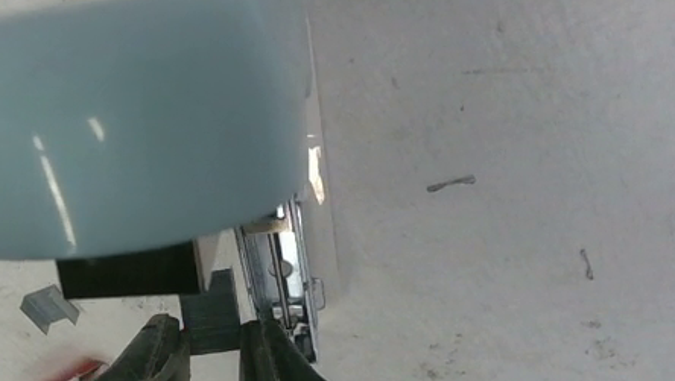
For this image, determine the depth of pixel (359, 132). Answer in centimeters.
17.4

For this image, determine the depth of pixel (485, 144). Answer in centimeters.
17.9

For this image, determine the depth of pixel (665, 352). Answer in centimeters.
23.1

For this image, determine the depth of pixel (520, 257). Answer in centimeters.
20.3

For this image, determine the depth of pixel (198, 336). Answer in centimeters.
13.4

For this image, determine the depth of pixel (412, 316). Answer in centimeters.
21.6

